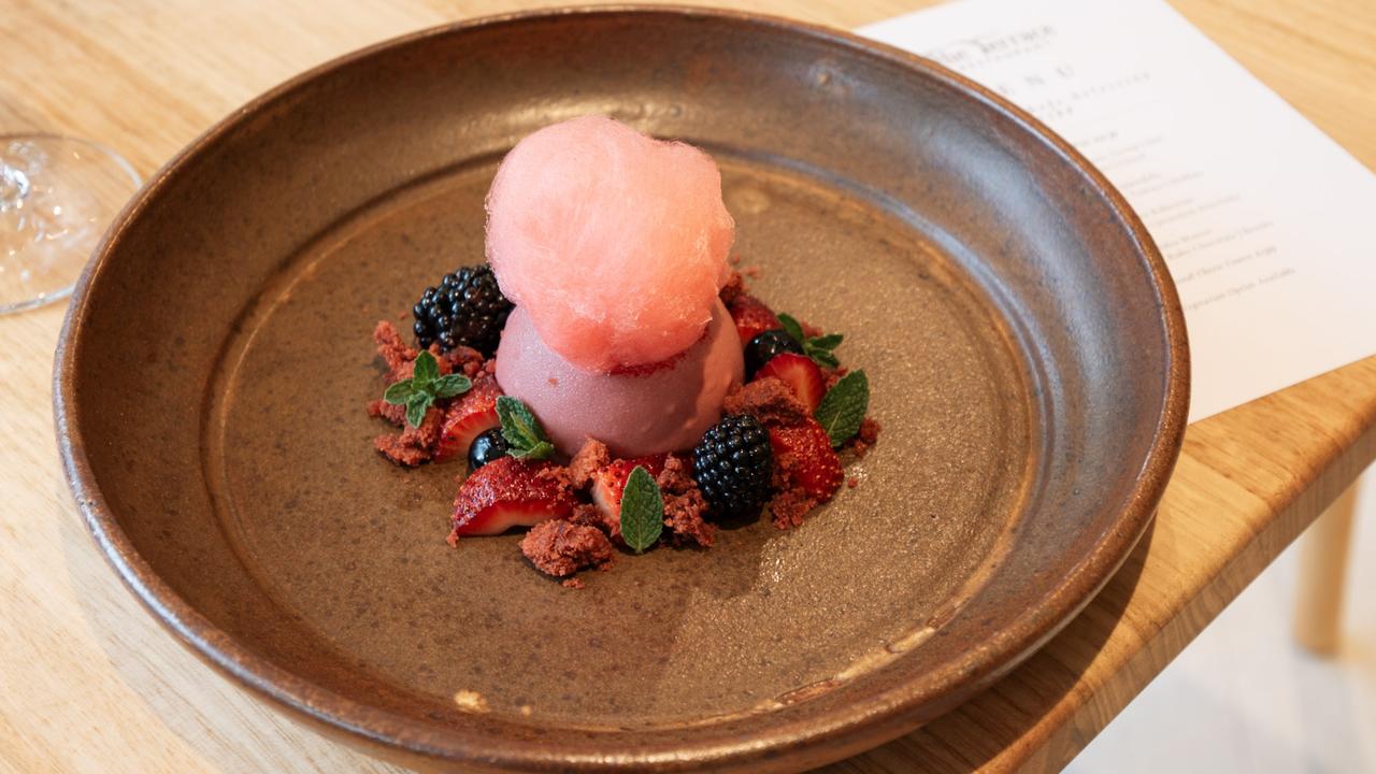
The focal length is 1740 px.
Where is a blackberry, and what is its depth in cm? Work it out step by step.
Position in the image: (733, 467)
Endpoints: (732, 518), (736, 415)
Size in the image = sqrt((736 - 732)**2 + (518 - 415)**2) = 103 px
Actual size ~ 2.3 cm
Depth = focal length * actual size / size in the image = 1740 * 2.3 / 103 = 38.9 cm
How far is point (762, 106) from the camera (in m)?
0.480
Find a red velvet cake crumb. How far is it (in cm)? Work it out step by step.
Position in the image: (565, 547)
Endpoints: (520, 545), (613, 549)
Size in the image = sqrt((613 - 520)**2 + (549 - 545)**2) = 93 px
Actual size ~ 2.0 cm
Depth = focal length * actual size / size in the image = 1740 * 2.0 / 93 = 37.4 cm
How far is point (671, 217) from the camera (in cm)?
36.7
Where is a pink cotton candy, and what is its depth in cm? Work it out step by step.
Position in the image: (608, 240)
Endpoints: (526, 138), (691, 344)
Size in the image = sqrt((691 - 526)**2 + (344 - 138)**2) = 264 px
Actual size ~ 5.6 cm
Depth = focal length * actual size / size in the image = 1740 * 5.6 / 264 = 36.9 cm
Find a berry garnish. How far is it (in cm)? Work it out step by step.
Position in the image: (510, 498)
Endpoints: (455, 507), (565, 488)
Size in the image = sqrt((565 - 455)**2 + (507 - 488)**2) = 112 px
Actual size ~ 2.5 cm
Depth = focal length * actual size / size in the image = 1740 * 2.5 / 112 = 38.8 cm
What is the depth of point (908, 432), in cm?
40.9
